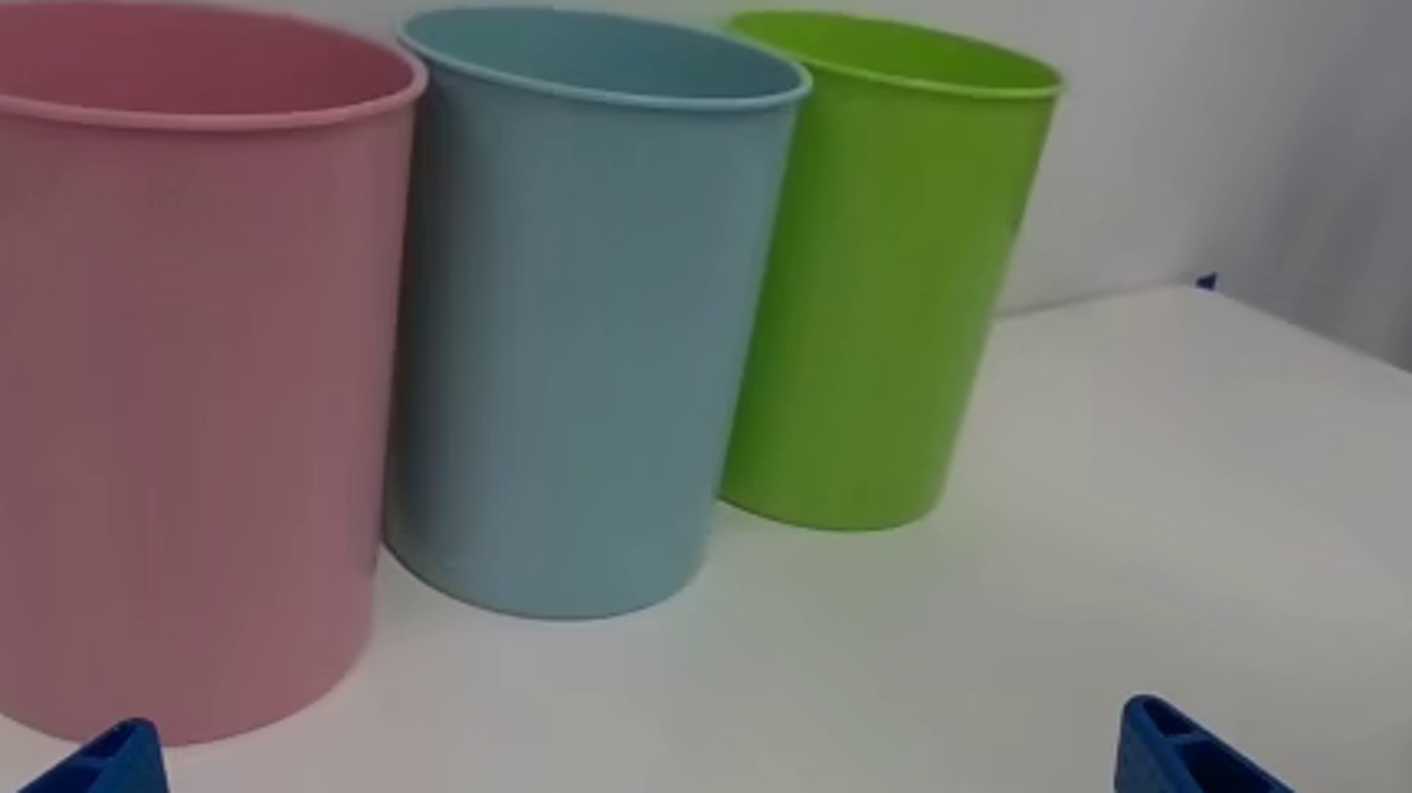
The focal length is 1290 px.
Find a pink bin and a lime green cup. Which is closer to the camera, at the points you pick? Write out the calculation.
Pink bin: pixel (139, 355), depth: about 37.8 cm
Lime green cup: pixel (873, 267), depth: about 57.9 cm
Comparison: 37.8 < 57.9
Closer: pink bin
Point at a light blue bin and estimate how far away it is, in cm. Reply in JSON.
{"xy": [574, 303], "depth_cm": 47.5}
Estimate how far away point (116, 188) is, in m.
0.355
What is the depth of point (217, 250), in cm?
37.3
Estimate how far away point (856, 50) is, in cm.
66.9
